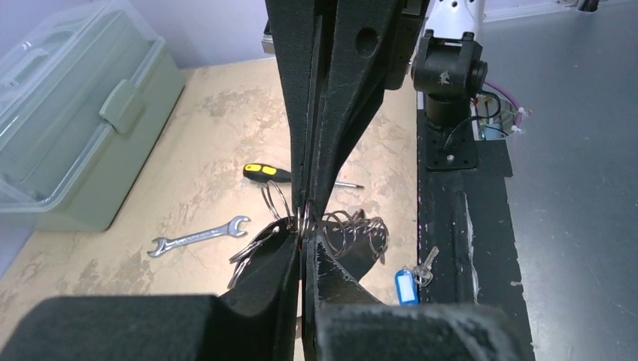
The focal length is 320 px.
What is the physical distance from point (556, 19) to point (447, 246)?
19.49 inches

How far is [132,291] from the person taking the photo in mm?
481

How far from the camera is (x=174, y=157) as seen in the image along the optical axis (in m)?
0.631

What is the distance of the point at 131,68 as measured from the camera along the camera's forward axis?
61.4 centimetres

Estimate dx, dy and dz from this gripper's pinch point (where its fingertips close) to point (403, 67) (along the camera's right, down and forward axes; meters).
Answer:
(0.046, -0.080, 0.005)

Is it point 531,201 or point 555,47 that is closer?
point 531,201

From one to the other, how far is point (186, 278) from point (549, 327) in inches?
17.98

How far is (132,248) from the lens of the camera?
20.75 inches

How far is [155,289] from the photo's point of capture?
0.473 metres

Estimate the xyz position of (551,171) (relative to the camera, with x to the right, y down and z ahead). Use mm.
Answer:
(299, -15, 420)

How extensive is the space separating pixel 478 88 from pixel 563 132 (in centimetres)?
15.8

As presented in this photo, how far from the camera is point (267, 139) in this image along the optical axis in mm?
596

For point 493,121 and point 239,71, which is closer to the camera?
point 493,121

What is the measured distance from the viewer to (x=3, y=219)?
21.05 inches

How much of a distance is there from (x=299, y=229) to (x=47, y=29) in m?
0.764

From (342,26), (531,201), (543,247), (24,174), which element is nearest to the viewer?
(342,26)

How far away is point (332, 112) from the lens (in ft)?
0.398

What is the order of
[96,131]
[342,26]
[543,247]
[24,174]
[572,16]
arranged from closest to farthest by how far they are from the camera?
[342,26] < [543,247] < [24,174] < [96,131] < [572,16]

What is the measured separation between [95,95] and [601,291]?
2.482 ft

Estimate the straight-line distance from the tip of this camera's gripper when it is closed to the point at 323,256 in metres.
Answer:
0.040

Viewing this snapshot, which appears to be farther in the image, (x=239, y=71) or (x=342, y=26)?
(x=239, y=71)

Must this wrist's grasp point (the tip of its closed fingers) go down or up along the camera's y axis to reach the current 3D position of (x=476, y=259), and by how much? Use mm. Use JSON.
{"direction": "down", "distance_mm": 66}

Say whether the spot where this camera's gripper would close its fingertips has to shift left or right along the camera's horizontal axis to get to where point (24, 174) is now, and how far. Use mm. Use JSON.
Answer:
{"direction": "left", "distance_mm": 412}

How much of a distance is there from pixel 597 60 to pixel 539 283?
15.51 inches

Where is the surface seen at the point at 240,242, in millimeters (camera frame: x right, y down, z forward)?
(-125, 89, 484)

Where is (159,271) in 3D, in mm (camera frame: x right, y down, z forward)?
(-250, 135, 488)

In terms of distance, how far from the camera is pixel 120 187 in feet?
1.909
